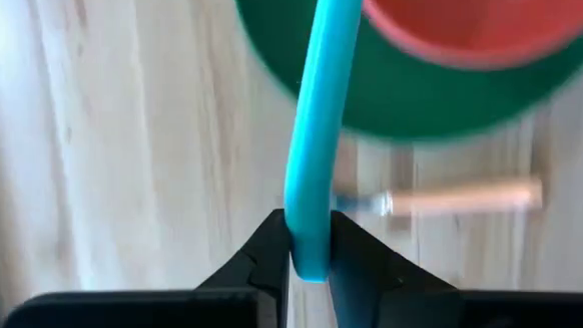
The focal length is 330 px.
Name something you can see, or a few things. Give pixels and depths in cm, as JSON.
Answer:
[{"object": "fork", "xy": [451, 199], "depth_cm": 25.9}, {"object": "blue handle", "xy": [316, 137], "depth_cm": 8.1}, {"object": "plate", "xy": [401, 102], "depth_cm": 24.3}]

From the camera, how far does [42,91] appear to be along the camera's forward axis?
0.891 ft

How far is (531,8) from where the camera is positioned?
0.644 ft

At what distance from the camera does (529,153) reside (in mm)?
252

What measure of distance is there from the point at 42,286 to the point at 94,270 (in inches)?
2.31

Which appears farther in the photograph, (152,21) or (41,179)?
(41,179)

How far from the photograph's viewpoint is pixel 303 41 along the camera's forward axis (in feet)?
0.80

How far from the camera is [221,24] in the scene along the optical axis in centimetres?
25.4

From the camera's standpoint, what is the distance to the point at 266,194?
27.1 cm

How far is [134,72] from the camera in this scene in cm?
26.4

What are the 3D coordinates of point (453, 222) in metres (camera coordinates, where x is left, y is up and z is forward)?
(-0.131, -0.047, 0.264)

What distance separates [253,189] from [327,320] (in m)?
0.13

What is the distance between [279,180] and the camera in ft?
0.88

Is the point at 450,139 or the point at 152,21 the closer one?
the point at 450,139

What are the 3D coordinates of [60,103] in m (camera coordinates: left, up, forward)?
(0.199, 0.052, 0.272)

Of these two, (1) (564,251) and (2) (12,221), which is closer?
(1) (564,251)

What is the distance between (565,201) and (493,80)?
0.12m

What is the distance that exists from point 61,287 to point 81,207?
0.280ft
